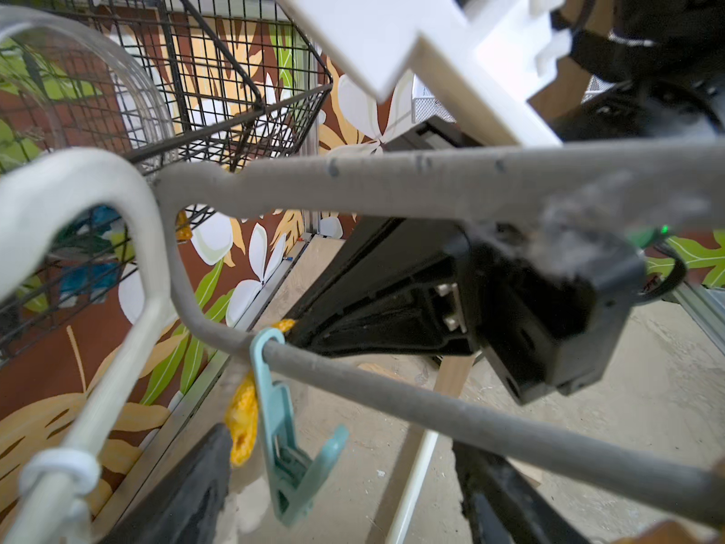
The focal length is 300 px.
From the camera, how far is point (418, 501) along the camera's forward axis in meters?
0.310

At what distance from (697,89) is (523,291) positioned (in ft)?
0.260

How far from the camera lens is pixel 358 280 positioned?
0.350 ft

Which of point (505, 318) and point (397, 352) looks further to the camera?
point (397, 352)

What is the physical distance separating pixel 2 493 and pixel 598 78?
0.432 metres

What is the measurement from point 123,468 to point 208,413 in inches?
3.59

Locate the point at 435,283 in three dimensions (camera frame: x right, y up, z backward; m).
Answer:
(0.023, -0.003, -0.098)

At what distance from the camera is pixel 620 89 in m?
0.111

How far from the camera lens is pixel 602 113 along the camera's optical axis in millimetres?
109

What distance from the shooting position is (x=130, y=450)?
320mm

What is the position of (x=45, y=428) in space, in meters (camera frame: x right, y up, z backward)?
(-0.256, -0.118, -0.232)

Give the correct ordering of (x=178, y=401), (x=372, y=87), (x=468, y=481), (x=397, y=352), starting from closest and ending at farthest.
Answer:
1. (x=372, y=87)
2. (x=468, y=481)
3. (x=397, y=352)
4. (x=178, y=401)

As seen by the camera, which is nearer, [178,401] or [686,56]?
[686,56]

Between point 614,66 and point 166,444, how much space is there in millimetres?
464

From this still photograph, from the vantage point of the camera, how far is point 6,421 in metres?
0.205

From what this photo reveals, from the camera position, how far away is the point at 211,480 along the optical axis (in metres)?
0.080

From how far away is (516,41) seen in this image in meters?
0.074
